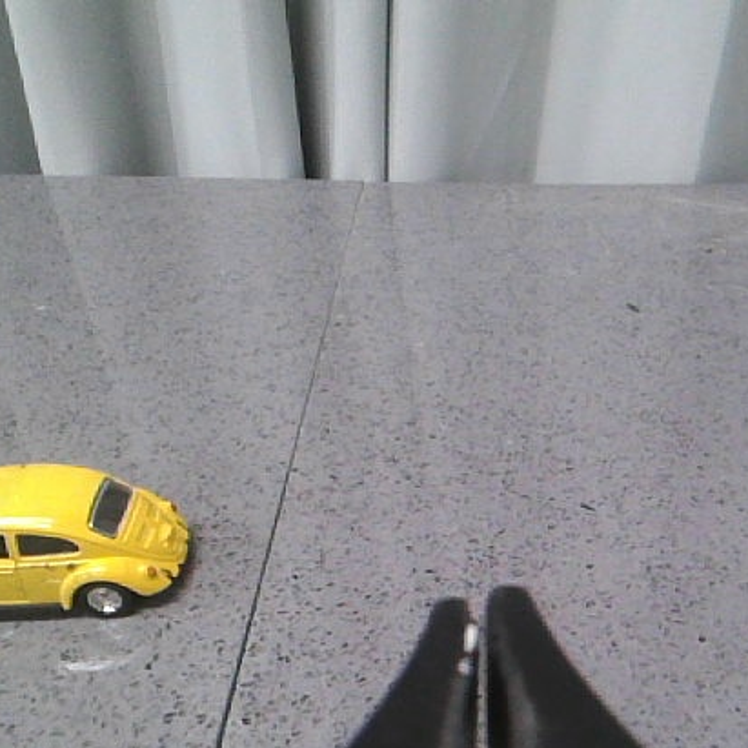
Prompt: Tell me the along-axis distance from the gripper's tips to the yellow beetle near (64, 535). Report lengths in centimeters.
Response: 16.5

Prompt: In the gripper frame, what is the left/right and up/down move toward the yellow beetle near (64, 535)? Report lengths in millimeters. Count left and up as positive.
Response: (+139, -70)

